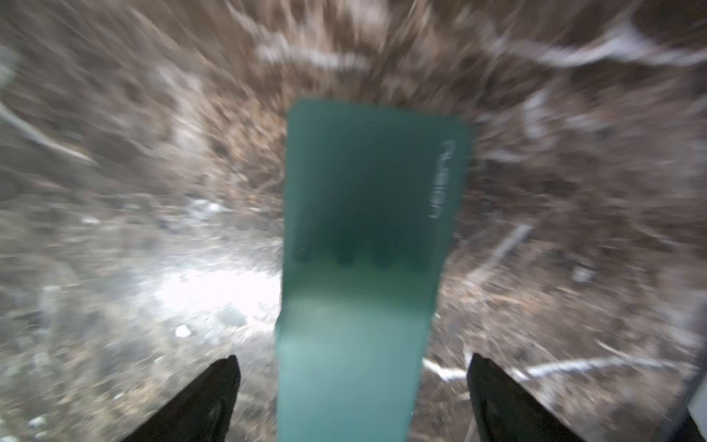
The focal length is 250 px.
How far sideways must you move the gripper to be aligned with the dark green case seen at (376, 163) in inches? -> right: 0.4
Compute the distance along the gripper's forward axis from the finger tips to the dark green case seen at (376, 163). Report lengths in inches. Leave out the unit. -> 1.4
I'd like to know the vertical offset, gripper frame, from my fingers' line to the dark green case seen at (376, 163). Report lengths in inches. -> up: 2.6
